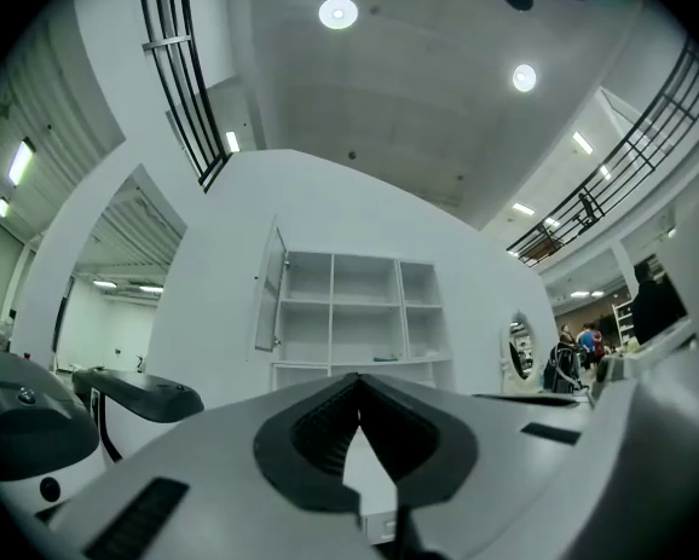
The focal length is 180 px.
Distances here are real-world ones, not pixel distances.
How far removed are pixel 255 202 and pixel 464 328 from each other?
2.203 metres

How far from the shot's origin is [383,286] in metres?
1.354

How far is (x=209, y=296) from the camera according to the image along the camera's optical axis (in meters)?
1.173

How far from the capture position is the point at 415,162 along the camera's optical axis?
4.540 meters

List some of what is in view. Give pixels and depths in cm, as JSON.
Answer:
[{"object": "cabinet door", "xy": [269, 292], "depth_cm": 78.1}]

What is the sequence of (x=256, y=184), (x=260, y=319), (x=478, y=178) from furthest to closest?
(x=478, y=178), (x=256, y=184), (x=260, y=319)

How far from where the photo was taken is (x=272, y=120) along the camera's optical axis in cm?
295.3

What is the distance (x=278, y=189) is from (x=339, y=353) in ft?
5.497

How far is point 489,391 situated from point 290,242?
2.006m

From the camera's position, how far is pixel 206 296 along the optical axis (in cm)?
116.7

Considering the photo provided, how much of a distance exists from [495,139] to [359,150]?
3.713m

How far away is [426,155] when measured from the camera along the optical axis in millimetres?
4299

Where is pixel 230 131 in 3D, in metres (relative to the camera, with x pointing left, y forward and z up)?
(2.891, 3.235, 3.582)

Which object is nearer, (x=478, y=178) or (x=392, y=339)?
(x=392, y=339)

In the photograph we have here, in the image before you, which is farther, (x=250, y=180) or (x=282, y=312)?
(x=250, y=180)

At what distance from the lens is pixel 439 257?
1.574 m

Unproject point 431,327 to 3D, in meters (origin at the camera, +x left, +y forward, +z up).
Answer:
(-0.555, 1.155, -0.322)

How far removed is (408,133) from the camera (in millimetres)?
3869
